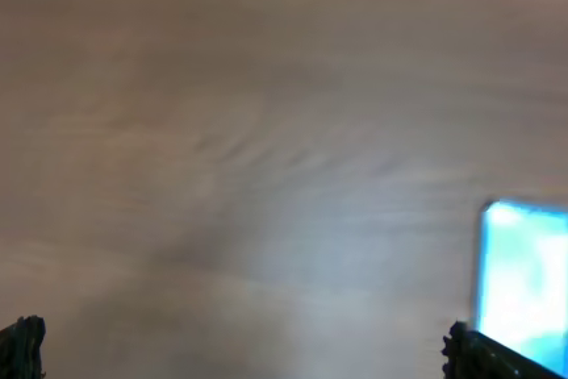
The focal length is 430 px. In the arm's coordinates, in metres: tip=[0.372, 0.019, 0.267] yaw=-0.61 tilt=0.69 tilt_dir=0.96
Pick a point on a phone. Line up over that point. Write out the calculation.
Phone: pixel (526, 299)
Where the gripper would land: (246, 311)
Error right in the image ≈ 0.233 m
Error up in the image ≈ 0.010 m
Image right, in the arm's axes = (cos(yaw), sin(yaw)) = (cos(-0.61), sin(-0.61)) = (0.820, -0.573)
Image up, in the arm's axes = (-sin(yaw), cos(yaw)) = (0.573, 0.820)
Move = error right × image right + error up × image up = 0.233 × (0.820, -0.573) + 0.010 × (0.573, 0.820) = (0.197, -0.125) m
New position = tip + move = (0.372, 0.019) + (0.197, -0.125) = (0.569, -0.106) m
Distance to move = √(0.197² + (-0.125)²) = 0.233 m
Lined up before the move (within 0.02 m)? 0.233 ≥ 0.02, so no
